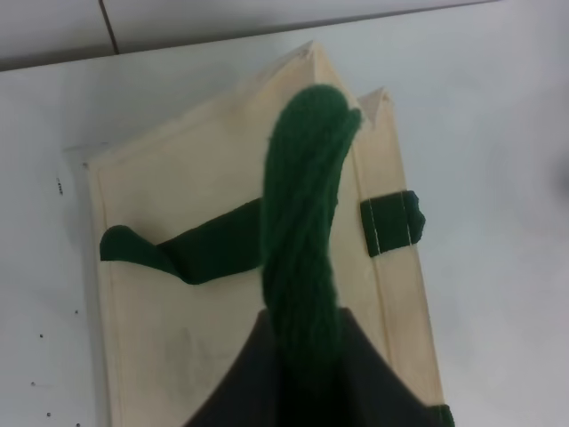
point (84,236) camera range: 42.2 centimetres
depth at point (446,24): 48.0 centimetres
deeper of point (529,28) and point (82,356): point (529,28)
